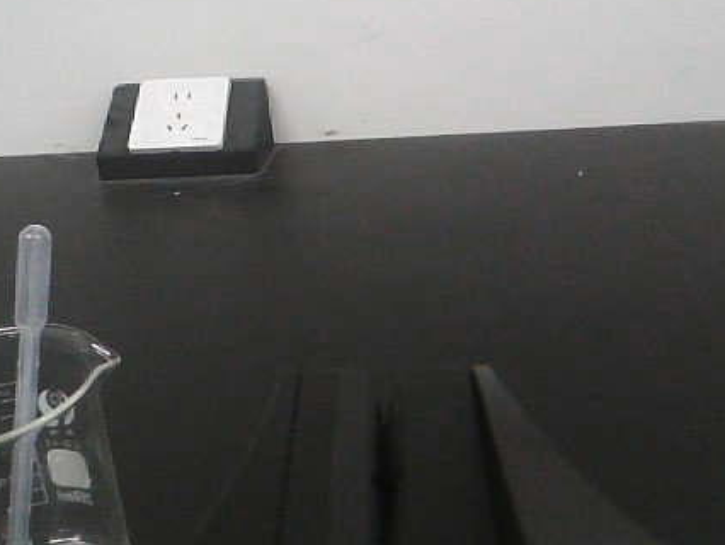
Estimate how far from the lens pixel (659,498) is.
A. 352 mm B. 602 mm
A
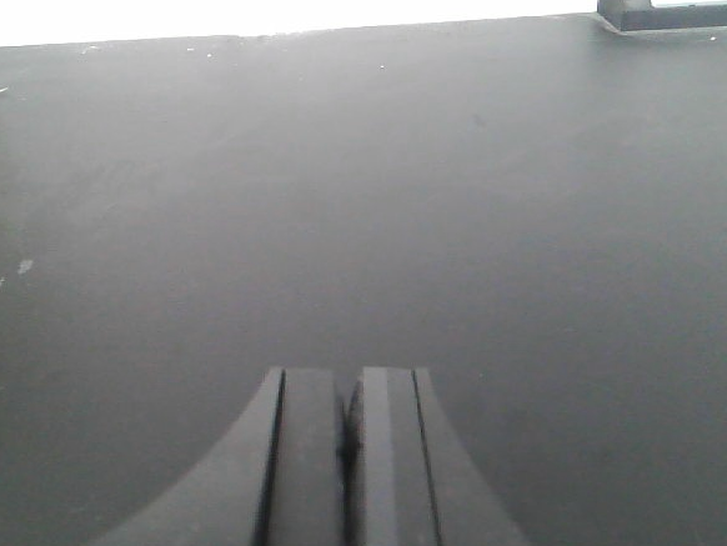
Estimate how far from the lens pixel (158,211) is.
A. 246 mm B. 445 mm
B
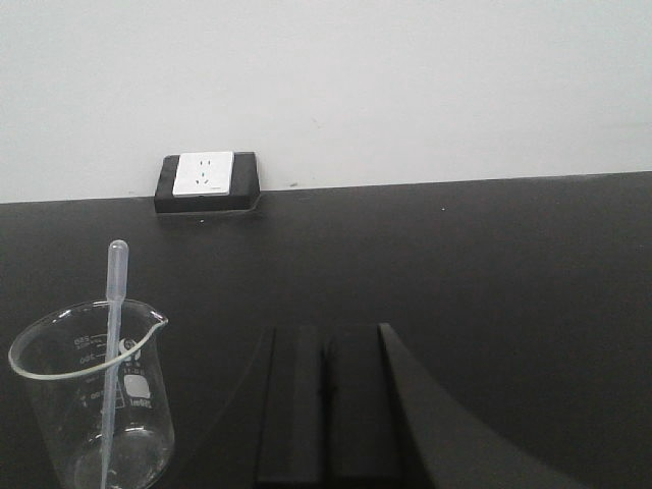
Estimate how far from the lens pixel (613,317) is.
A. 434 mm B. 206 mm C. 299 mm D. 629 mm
A
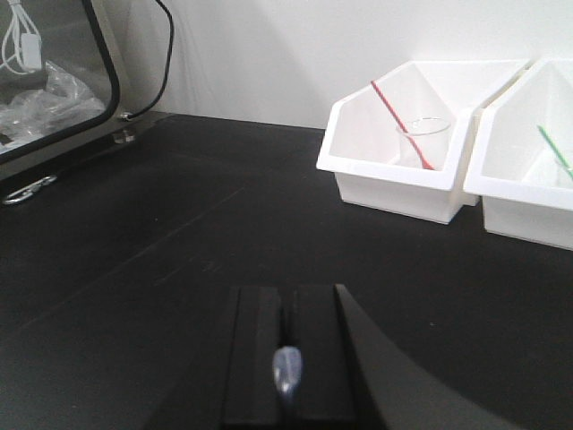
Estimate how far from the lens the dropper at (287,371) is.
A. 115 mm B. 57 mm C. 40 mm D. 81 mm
D
